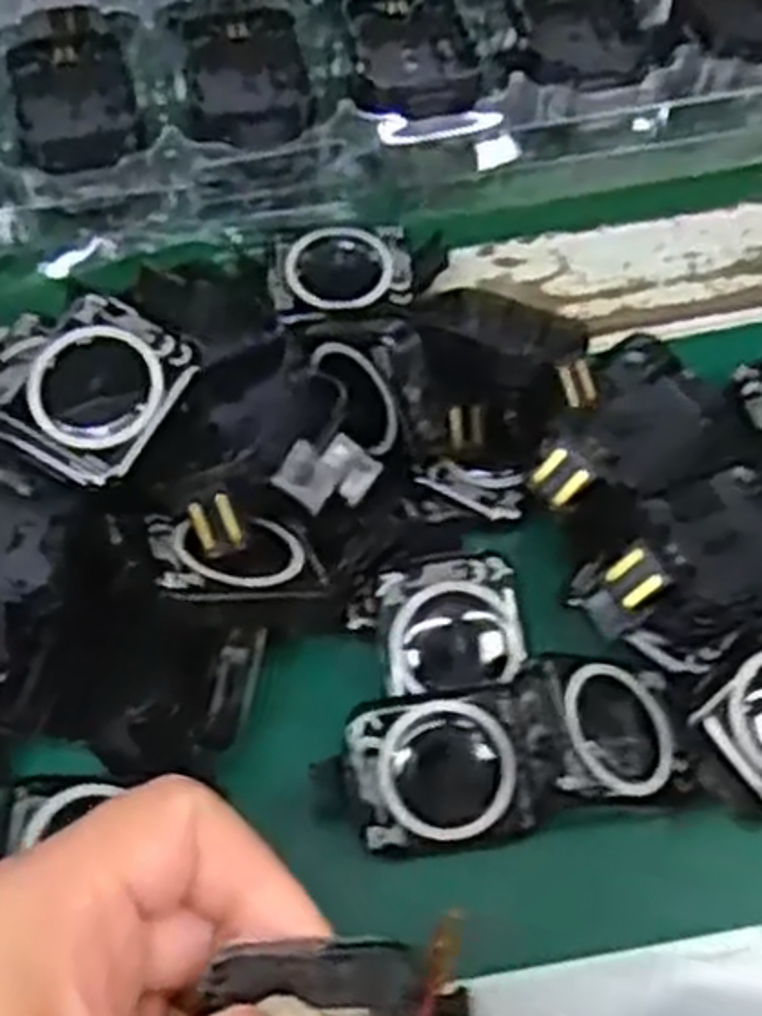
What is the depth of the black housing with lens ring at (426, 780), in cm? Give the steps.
Endpoints: (330, 779), (549, 779)
True span: about 4.6 cm
Span in pixels = 549 - 330 = 219 px
Focal length: about 1280 px
Depth = focal length * true span / span in pixels = 1280 * 4.6 / 219 = 26.9 cm
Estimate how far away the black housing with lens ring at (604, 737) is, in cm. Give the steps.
Endpoints: (537, 661), (679, 790)
True span: about 4.0 cm
Span in pixels = sqrt((679 - 537)^2 + (790 - 661)^2) = 192 px
Depth = focal length * true span / span in pixels = 1280 * 4.0 / 192 = 26.7 cm
